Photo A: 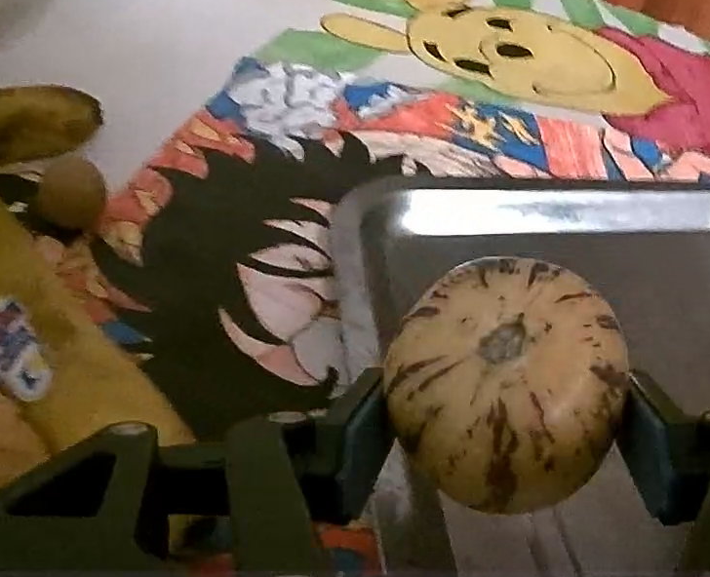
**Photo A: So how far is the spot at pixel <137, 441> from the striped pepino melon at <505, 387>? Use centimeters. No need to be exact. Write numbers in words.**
six centimetres

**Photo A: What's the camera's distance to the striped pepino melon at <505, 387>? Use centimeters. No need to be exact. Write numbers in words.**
twelve centimetres

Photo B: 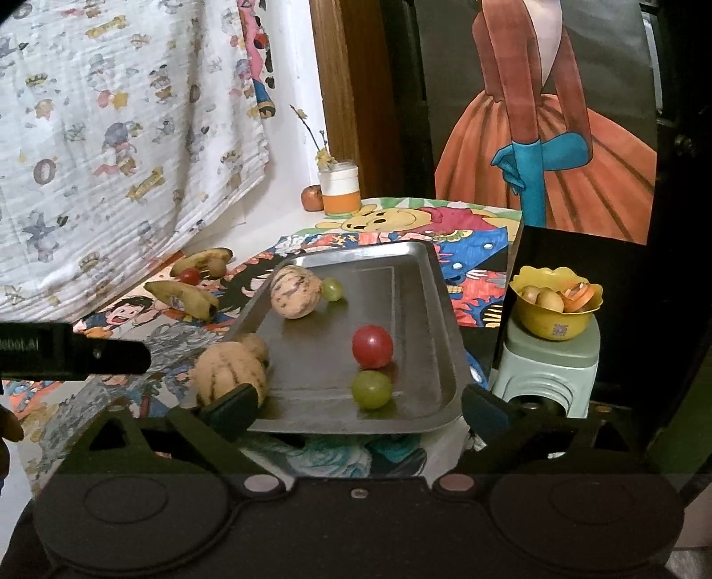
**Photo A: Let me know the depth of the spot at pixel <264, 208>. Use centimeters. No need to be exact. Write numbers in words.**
twenty-eight centimetres

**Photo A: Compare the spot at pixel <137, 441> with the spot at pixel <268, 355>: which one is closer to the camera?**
the spot at pixel <137, 441>

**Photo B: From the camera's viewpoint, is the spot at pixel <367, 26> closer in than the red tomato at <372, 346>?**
no

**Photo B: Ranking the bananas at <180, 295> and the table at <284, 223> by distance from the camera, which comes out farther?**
the table

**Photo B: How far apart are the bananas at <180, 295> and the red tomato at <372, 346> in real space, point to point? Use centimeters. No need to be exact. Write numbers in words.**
twenty-five centimetres

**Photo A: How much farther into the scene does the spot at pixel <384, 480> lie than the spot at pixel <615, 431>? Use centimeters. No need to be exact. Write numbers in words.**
six centimetres

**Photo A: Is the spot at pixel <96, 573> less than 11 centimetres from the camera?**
yes

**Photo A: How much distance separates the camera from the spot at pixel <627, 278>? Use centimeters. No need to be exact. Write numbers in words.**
twenty-seven centimetres

